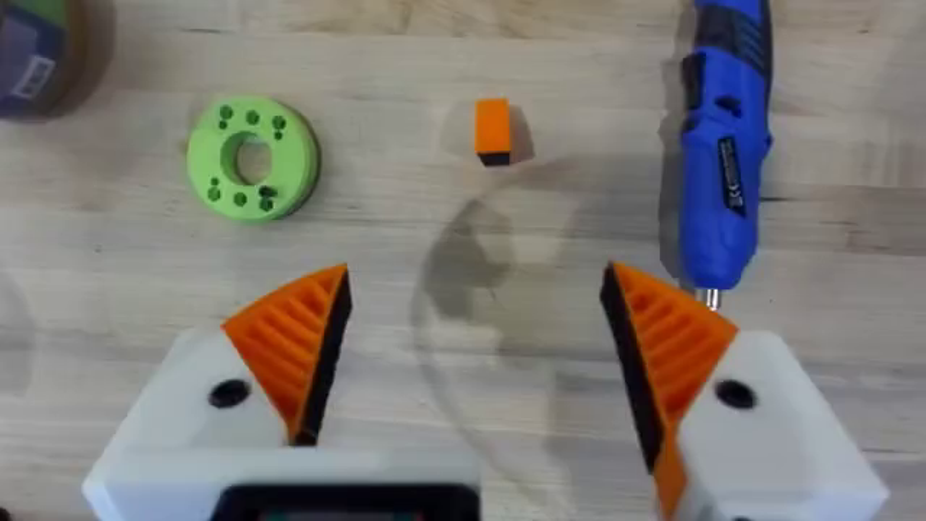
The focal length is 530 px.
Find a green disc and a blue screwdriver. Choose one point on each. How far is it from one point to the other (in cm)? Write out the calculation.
Green disc: at (246, 116), depth ~ 36.8 cm
Blue screwdriver: at (728, 62), depth ~ 32.5 cm
Offset in the image plane ~ 31.5 cm
Depth offset = 36.8 - 32.5 = 4.3 cm
Straight-line distance = sqrt(offset in the image plane**2 + depth offset**2) = sqrt(31.5**2 + 4.3**2) = 31.8 cm
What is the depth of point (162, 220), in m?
0.40
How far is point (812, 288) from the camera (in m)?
0.37
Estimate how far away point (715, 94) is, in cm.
32.8
